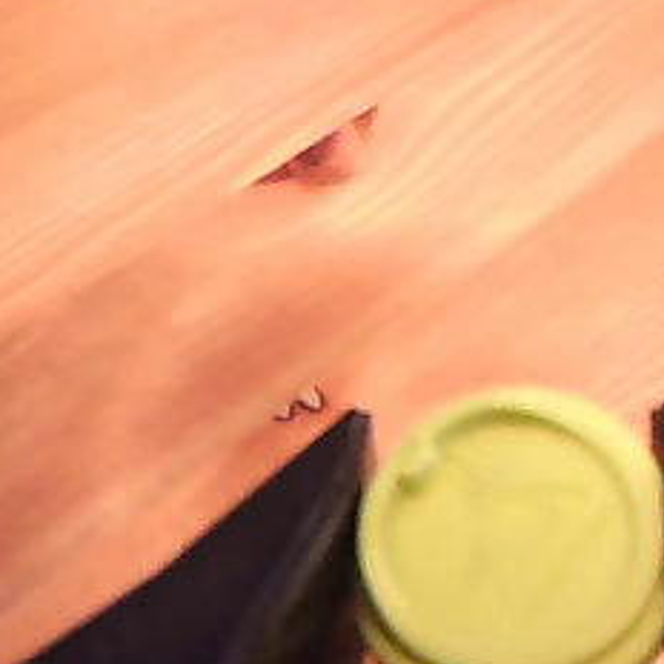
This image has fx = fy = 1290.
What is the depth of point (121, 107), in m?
0.274
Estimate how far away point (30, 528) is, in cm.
21.1
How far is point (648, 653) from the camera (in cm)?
10.4
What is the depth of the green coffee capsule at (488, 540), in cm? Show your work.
Real span ≈ 2.8 cm
Edge pixels: (378, 467), (657, 653)
Span in the image = √((657 − 378)² + (653 − 467)²) = 335 px
Depth = focal length × real span ÷ span in the image = 1290 × 2.8 ÷ 335 = 10.8 cm
